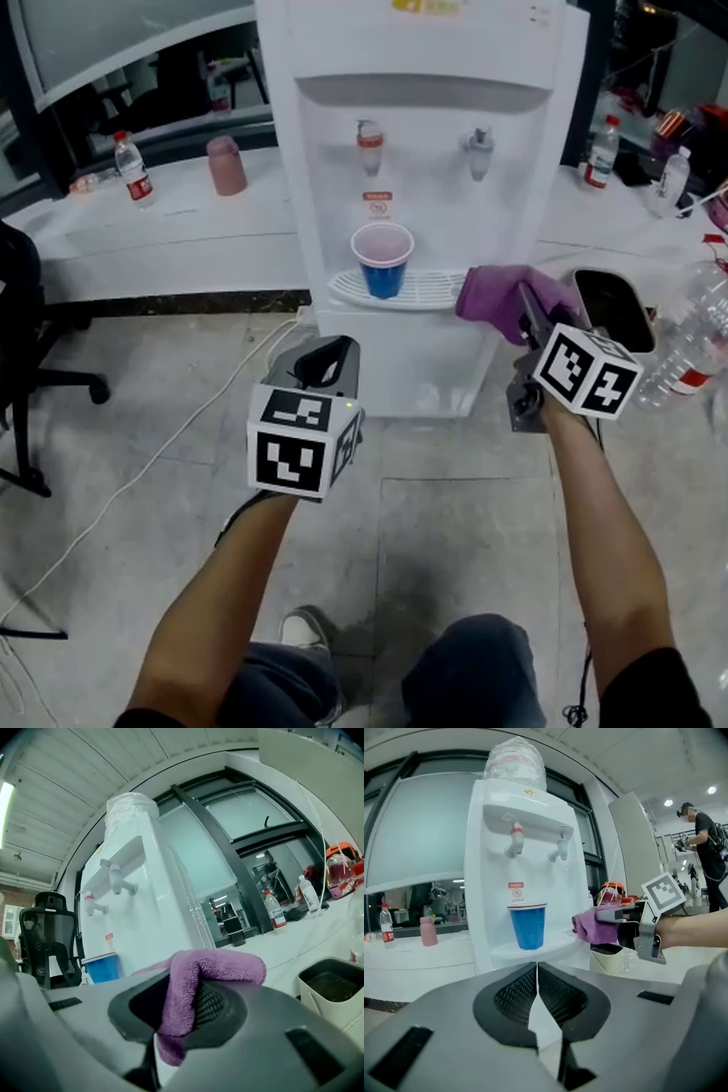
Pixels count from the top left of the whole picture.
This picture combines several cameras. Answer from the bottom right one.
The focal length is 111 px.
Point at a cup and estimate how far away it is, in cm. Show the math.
Position in the image: (528, 927)
Endpoints: (514, 927), (544, 925)
Apparent size = √((544 - 514)² + (927 - 925)²) = 30 px
Real size ≈ 5.3 cm
Depth = focal length · real size / apparent size = 111 · 5.3 / 30 = 19.6 cm
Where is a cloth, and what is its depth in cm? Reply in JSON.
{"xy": [593, 925], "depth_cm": 25.7}
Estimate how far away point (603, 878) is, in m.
1.327
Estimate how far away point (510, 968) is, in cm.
8.9
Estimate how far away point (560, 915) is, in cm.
28.0
